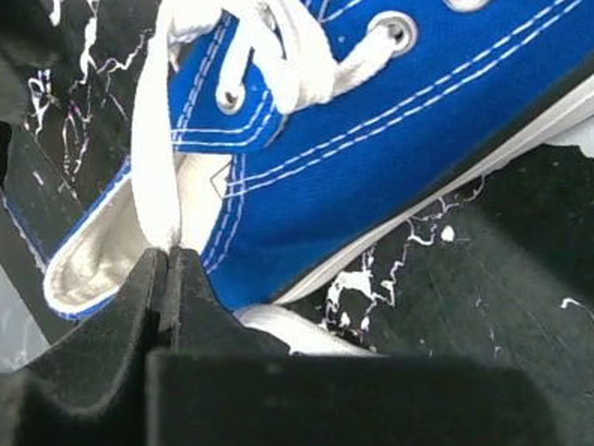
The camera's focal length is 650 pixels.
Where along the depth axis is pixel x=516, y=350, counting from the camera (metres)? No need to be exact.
0.19 metres
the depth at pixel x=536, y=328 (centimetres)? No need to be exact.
18 centimetres
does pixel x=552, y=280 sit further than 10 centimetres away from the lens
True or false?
true
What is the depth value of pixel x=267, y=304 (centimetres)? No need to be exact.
19 centimetres
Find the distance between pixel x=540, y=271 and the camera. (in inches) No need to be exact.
7 inches
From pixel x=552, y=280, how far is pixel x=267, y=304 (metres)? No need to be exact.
0.08 metres
